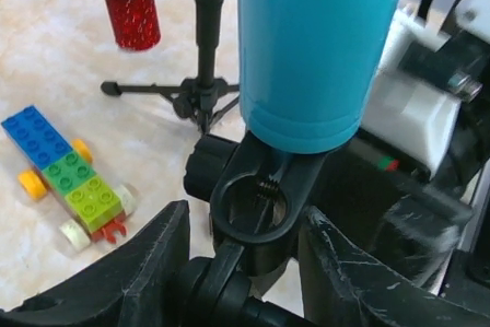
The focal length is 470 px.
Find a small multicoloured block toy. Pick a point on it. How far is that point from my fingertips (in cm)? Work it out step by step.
Where the fingertips would meet: at (241, 218), depth ≈ 14.9 cm
Small multicoloured block toy: at (61, 173), depth ≈ 38.1 cm
Ahead = object depth − fingertip depth = 38.1 − 14.9 = 23.2 cm
Right of the fingertips ≈ -14.5 cm
Down from the fingertips ≈ -0.6 cm
Distance = √(ahead² + right² + down²) = √(23.2² + (-14.5)² + (-0.6)²) = 27.4 cm
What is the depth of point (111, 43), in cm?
53.0
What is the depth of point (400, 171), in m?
0.174
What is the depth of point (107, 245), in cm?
40.0
